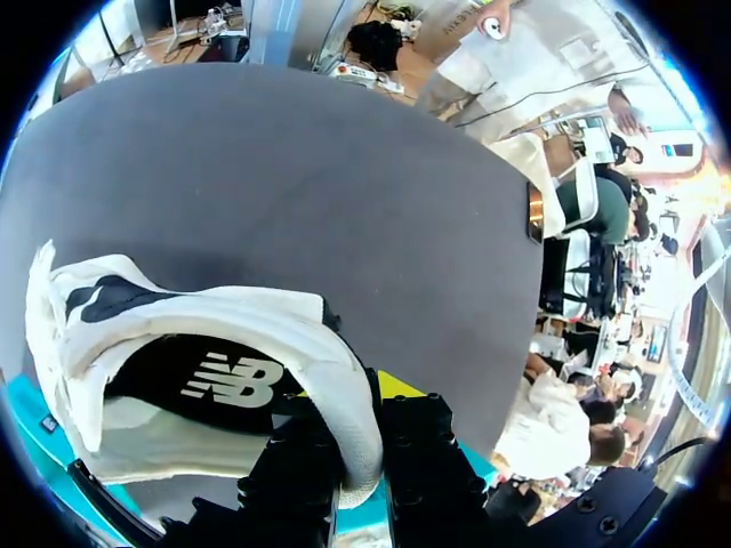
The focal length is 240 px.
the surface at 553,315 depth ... 95.4 cm
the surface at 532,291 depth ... 50.3 cm
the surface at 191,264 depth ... 24.2 cm
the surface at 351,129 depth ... 30.8 cm
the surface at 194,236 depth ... 24.1 cm
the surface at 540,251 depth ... 51.2 cm
